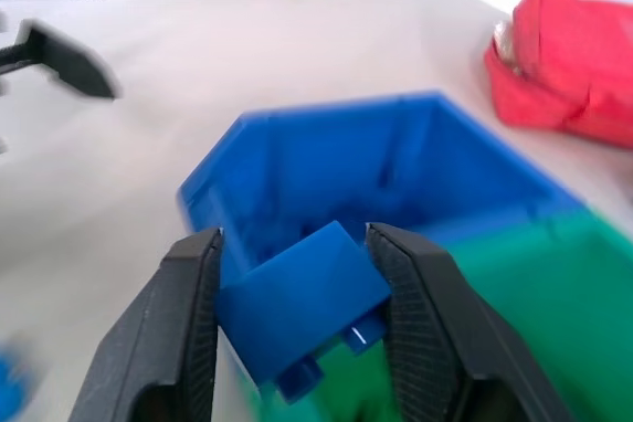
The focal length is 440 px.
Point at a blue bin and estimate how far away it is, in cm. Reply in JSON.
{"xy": [403, 161], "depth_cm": 29.2}
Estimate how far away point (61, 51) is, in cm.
25.5
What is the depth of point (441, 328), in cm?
6.3
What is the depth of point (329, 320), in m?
0.08
